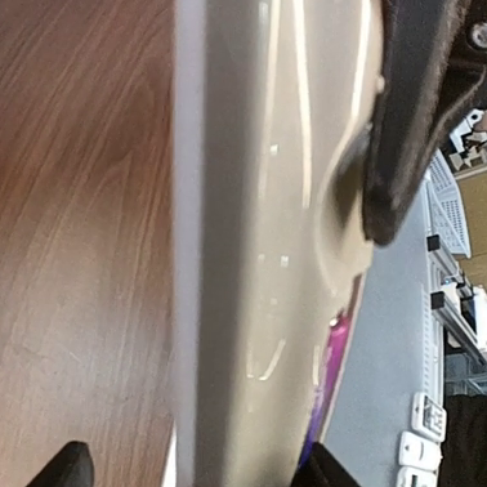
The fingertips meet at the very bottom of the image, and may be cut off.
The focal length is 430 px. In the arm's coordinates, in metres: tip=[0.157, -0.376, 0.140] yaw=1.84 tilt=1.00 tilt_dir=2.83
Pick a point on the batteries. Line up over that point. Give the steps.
Batteries: at (333, 349)
Where the gripper would land: (193, 464)
Error right in the picture ≈ -0.008 m (measured in the arm's xy plane; from this camera angle, the point appears right of the landing spot)
Error up in the picture ≈ 0.024 m
Picture right, in the arm's axes = (cos(yaw), sin(yaw)) = (cos(1.84), sin(1.84)) = (-0.266, 0.964)
Picture up, in the arm's axes = (-sin(yaw), cos(yaw)) = (-0.964, -0.266)
Move = error right × picture right + error up × picture up = -0.008 × (-0.266, 0.964) + 0.024 × (-0.964, -0.266) = (-0.021, -0.014) m
New position = tip + move = (0.157, -0.376) + (-0.021, -0.014) = (0.136, -0.390) m
Distance to move = √((-0.021)² + (-0.014)²) = 0.025 m
Lined up already (within 0.02 m)? 0.025 ≥ 0.02, so no
